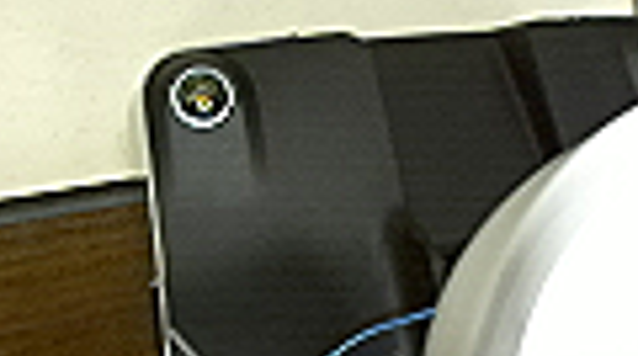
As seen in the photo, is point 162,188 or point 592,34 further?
point 592,34

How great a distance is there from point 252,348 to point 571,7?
0.857m

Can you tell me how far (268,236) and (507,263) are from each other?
0.975 ft

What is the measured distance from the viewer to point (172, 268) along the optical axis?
0.412 metres

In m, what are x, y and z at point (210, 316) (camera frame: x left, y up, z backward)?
(0.090, -0.115, -0.406)

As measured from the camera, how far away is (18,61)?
2.274 ft

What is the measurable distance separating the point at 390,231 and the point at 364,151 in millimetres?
80

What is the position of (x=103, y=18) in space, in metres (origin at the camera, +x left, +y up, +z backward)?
(0.314, 0.234, -0.718)

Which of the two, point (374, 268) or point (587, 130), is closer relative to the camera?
point (374, 268)

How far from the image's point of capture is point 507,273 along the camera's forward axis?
5.91 inches

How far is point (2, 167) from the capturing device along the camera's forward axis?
0.675 m

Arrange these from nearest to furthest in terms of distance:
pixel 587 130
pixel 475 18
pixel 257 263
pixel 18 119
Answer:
pixel 257 263 < pixel 587 130 < pixel 18 119 < pixel 475 18

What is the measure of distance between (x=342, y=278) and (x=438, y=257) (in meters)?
0.085

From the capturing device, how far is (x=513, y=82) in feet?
1.816

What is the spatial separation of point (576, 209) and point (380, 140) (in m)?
0.319

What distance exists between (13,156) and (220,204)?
0.418 meters

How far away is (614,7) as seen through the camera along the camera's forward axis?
2.979 ft

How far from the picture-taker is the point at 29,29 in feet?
2.295

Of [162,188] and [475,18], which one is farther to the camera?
[475,18]

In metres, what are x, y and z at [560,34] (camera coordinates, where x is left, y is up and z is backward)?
(-0.279, 0.166, -0.542)

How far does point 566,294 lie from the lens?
156mm

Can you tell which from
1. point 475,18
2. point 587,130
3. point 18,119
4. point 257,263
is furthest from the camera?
point 475,18

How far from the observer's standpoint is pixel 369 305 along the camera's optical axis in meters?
0.420
